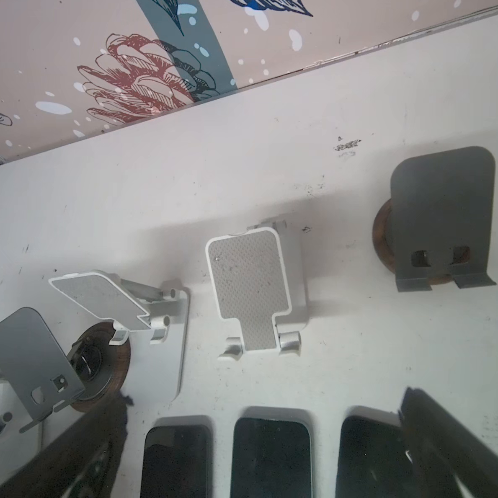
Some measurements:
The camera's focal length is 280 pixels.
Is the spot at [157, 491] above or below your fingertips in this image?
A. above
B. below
B. below
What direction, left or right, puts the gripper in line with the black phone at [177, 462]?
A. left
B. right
A. left
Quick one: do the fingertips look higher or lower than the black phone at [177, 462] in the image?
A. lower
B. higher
B. higher
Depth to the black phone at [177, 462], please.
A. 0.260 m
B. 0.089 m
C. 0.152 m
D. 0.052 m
A. 0.260 m
